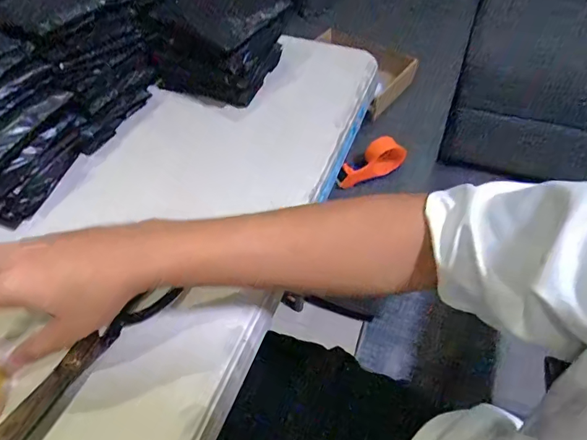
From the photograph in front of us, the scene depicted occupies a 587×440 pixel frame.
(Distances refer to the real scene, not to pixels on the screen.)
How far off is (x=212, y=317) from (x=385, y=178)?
2.222ft

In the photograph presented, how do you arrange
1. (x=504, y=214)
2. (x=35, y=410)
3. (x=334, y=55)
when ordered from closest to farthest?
(x=504, y=214) → (x=35, y=410) → (x=334, y=55)

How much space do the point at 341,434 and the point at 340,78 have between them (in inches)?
20.80

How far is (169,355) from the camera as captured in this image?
0.394 meters

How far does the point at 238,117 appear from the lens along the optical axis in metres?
0.627

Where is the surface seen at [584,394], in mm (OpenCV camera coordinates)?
(181, 109, 292)

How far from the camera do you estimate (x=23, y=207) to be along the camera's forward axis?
1.607ft

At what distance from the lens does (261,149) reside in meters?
0.621

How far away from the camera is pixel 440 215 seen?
1.165 ft

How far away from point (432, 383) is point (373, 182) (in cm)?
50.6

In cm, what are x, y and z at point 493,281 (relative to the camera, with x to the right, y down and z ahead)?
(14.0, 4.3, 32.6)

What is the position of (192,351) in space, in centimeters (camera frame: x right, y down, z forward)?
(-8.9, 11.6, 39.7)

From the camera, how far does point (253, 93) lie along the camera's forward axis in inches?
23.63

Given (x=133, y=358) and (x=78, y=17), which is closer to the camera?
(x=133, y=358)

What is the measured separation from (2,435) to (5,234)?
0.756 ft

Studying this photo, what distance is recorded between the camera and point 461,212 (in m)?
0.344

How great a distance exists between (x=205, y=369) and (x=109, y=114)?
1.175 ft

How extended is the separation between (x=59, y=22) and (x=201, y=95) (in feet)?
0.642

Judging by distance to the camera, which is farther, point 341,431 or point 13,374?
point 341,431

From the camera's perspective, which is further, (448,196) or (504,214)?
(448,196)

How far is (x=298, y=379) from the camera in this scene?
0.628m

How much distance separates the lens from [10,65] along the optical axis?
447 mm

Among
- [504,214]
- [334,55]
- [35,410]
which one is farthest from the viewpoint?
[334,55]
